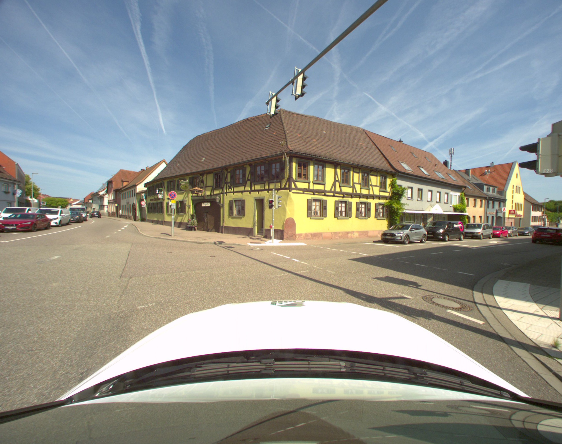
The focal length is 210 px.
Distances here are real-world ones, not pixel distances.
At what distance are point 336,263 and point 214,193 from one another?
16.8m

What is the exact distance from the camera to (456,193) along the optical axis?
2752 centimetres

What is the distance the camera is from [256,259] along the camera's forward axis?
8155 mm

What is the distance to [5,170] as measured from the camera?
3162 centimetres

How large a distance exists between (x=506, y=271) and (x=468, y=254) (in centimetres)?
504

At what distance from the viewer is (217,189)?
67.1 feet

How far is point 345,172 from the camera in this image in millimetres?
17722

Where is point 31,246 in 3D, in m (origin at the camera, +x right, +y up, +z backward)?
(-11.67, -1.17, -9.68)

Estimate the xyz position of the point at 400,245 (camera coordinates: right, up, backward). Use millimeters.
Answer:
(7961, -1716, -14487)

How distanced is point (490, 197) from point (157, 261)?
43.9 metres

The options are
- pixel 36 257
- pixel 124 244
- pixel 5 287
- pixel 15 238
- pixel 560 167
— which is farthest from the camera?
pixel 15 238

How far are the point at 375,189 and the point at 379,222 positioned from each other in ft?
10.5

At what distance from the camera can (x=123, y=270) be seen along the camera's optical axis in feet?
19.9

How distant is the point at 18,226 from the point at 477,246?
33.3 meters

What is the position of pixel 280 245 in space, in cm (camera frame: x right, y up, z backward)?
(-26, -160, -1364)

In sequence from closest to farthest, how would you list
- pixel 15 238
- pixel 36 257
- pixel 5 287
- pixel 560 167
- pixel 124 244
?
pixel 560 167
pixel 5 287
pixel 36 257
pixel 124 244
pixel 15 238

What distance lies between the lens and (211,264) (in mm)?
7006

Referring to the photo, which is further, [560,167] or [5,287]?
[5,287]

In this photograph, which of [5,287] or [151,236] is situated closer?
[5,287]

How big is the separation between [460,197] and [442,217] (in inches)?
186

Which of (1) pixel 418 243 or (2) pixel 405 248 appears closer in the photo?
(2) pixel 405 248

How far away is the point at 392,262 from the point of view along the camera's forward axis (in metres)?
8.23

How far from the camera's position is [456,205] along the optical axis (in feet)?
90.7
